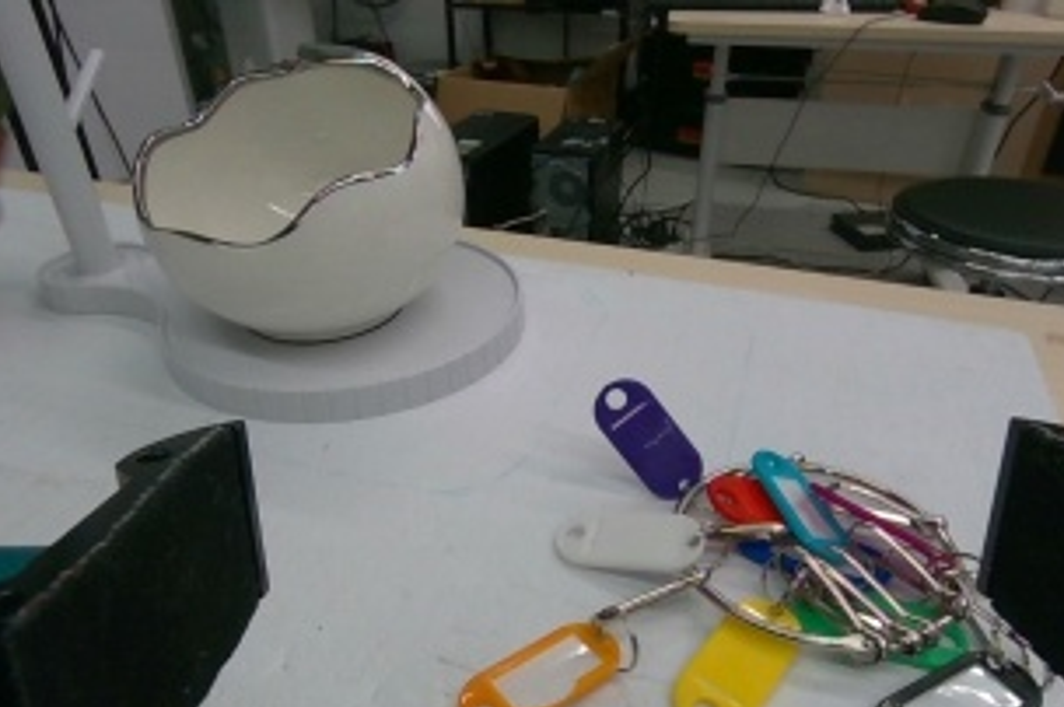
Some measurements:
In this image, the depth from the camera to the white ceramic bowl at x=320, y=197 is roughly 27 cm.
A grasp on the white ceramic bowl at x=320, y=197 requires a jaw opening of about 12 cm.
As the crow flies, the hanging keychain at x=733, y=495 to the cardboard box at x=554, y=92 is 235 cm.
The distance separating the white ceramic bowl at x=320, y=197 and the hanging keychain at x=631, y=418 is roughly 13 cm.
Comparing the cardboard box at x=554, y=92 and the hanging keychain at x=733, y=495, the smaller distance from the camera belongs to the hanging keychain.
